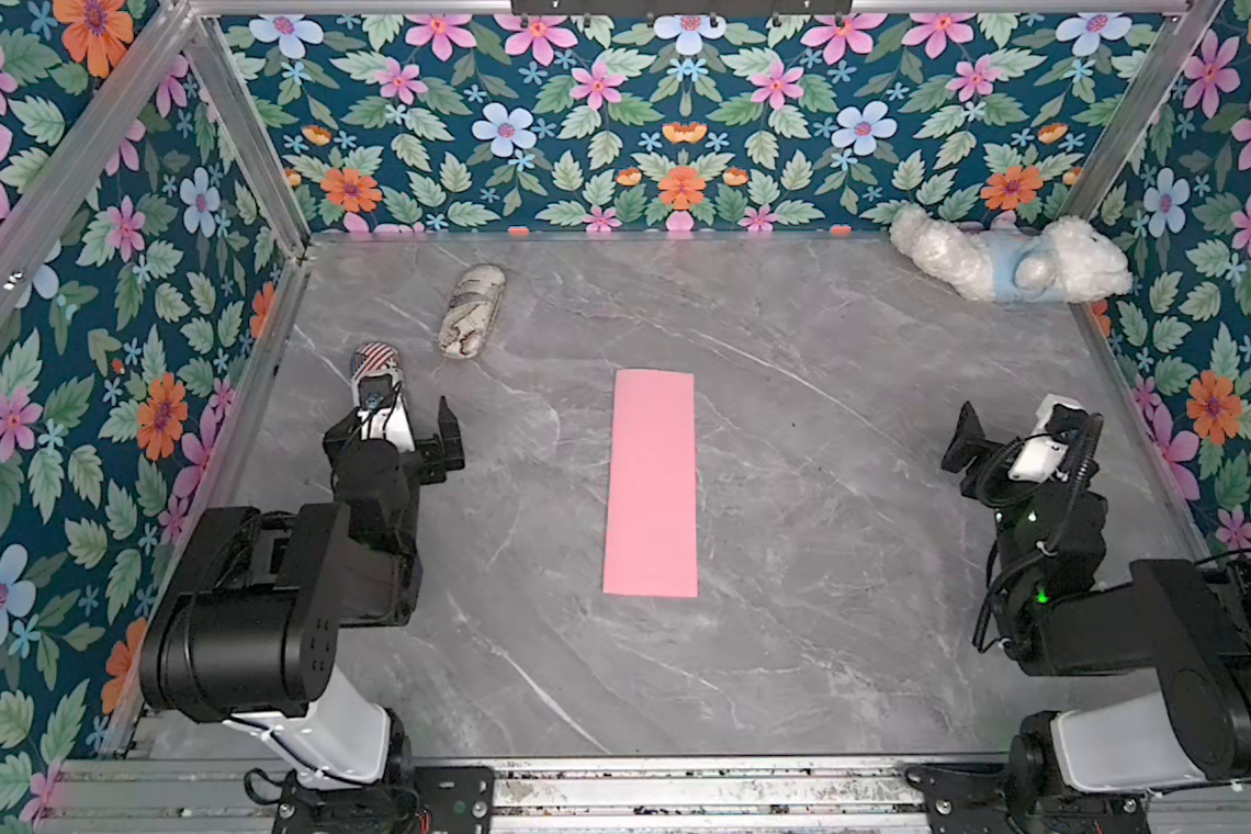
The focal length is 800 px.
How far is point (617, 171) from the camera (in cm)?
117.9
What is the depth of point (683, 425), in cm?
102.2
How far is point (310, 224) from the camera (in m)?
1.248
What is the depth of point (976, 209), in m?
1.233
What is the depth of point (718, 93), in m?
1.074
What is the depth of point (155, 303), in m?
0.940
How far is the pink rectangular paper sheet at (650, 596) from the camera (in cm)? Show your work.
Actual span: about 10.8 cm
Opposite edges: (601, 593), (698, 598)
Span in the image = sqrt((698 - 601)^2 + (598 - 593)^2) = 97 px
Depth = focal length * actual span / span in the image = 800 * 10.8 / 97 = 89.1 cm
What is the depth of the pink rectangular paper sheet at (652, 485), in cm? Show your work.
Actual span: about 10.8 cm
Opposite edges: (608, 485), (697, 485)
Span in the image = 697 - 608 = 89 px
Depth = focal length * actual span / span in the image = 800 * 10.8 / 89 = 97.1 cm
